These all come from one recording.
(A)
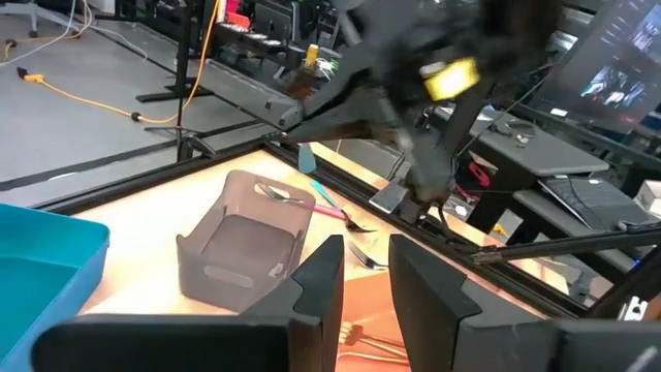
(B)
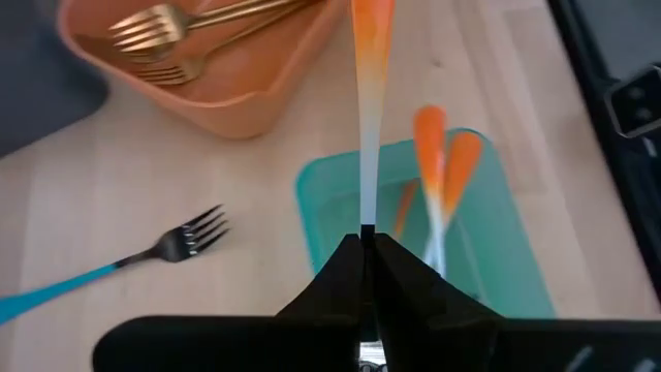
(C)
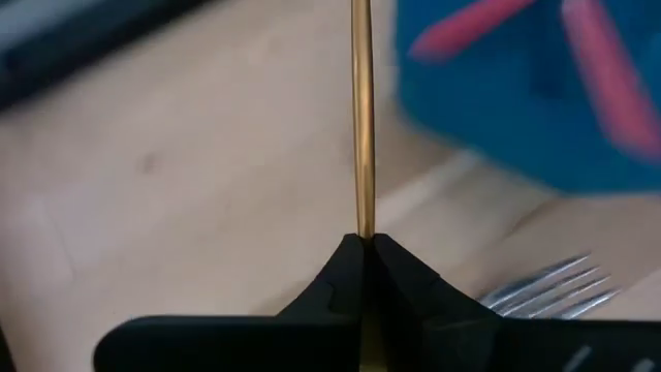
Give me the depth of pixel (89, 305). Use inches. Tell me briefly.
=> Close to 6 in.
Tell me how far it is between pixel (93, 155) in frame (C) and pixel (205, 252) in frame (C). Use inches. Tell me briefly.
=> The distance is about 3 in.
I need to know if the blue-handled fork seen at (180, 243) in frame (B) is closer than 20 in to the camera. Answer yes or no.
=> Yes
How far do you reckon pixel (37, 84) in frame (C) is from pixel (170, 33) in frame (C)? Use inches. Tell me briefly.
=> Looks like 3 in.
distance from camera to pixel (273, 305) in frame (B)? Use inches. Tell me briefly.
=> The camera is 10 in from pixel (273, 305) in frame (B).
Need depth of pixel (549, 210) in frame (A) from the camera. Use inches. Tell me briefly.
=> 33 in or so.
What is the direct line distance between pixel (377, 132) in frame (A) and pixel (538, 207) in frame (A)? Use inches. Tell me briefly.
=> I'd say 31 in.
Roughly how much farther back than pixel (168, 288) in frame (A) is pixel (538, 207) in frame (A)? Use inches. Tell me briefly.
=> Around 18 in, I think.
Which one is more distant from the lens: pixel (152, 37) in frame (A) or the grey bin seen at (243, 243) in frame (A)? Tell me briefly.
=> Pixel (152, 37) in frame (A) is deeper.
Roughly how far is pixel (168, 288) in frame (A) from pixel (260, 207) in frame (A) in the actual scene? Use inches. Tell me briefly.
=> Approximately 7 in.
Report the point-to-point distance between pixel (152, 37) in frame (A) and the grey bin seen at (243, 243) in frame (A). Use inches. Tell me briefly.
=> 182 in or so.
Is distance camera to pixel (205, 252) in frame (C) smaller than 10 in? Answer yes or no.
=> Yes
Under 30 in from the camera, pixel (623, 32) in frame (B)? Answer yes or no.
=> Yes
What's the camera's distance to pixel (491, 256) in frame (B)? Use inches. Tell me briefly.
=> Somewhere near 10 in.
